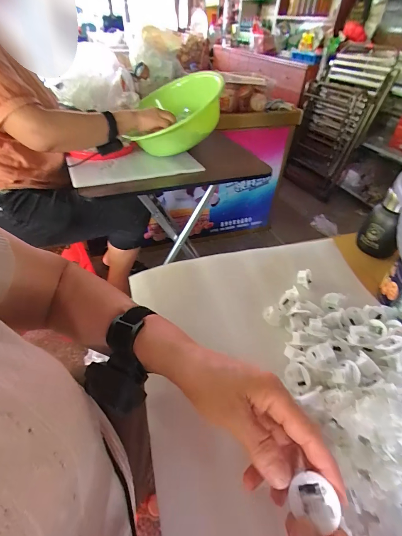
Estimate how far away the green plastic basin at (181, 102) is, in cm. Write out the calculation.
Endpoints: (123, 137), (219, 73)
Physical size: about 35.8 cm
Size in pixels = sqrt((219 - 123)^2 + (137 - 73)^2) = 115 px
Focal length: about 280 px
Distance = focal length * physical size / size in pixels = 280 * 35.8 / 115 = 87.2 cm
